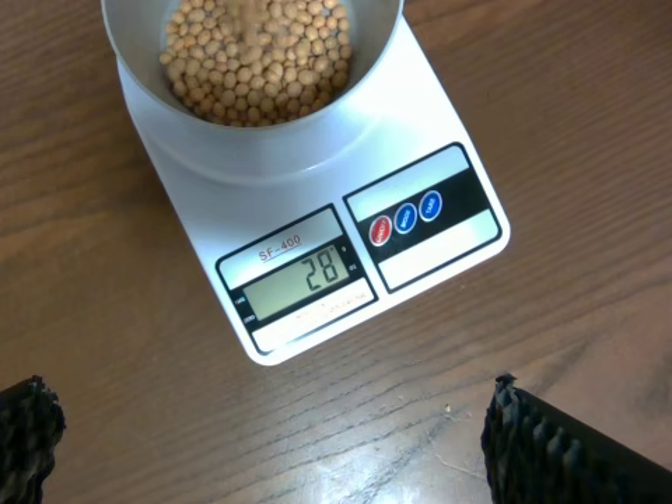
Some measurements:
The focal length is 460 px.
Ignoring left-right and up-down, how far ahead of the fingers along the tool axis is the display, in centimetres? Digits only.

13.3

Sideways adjustment for the scale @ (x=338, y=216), in centimetres? Digits only. Use signs: + is right.

3.2

The display: left or right of the hand?

right

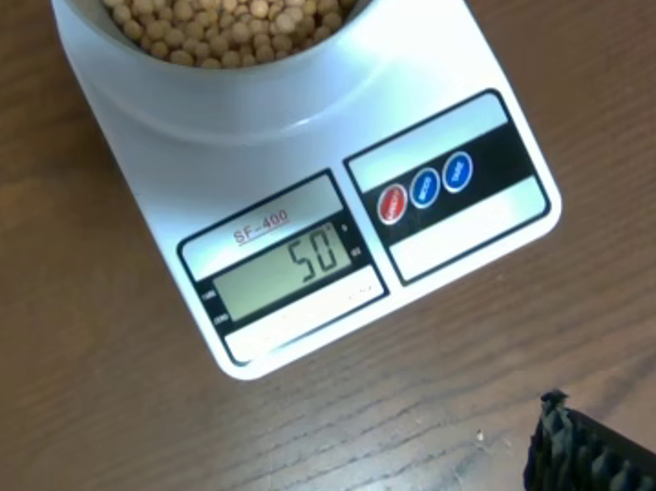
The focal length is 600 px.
Ignoring left-right and up-down, how far ahead of the fingers along the tool axis is the display, in centimetres? Digits only.

13.4

Sideways adjustment for the white digital scale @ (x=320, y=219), in centimetres? Digits only. Positive means right.

2.6

The display: left or right of the hand?

right

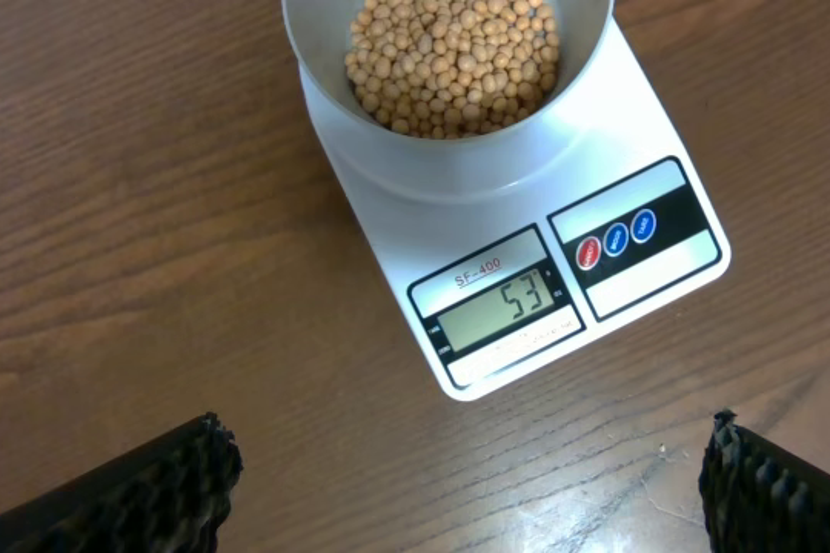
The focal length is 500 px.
Ignoring left-right and up-down, how far ahead of the fingers along the tool axis is the display, in centimetres? Digits only.

13.4

Sideways adjustment for the display, in centimetres? Digits only. Use signs: + is right.

2.1

The white scale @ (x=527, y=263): left or right of the hand?

right

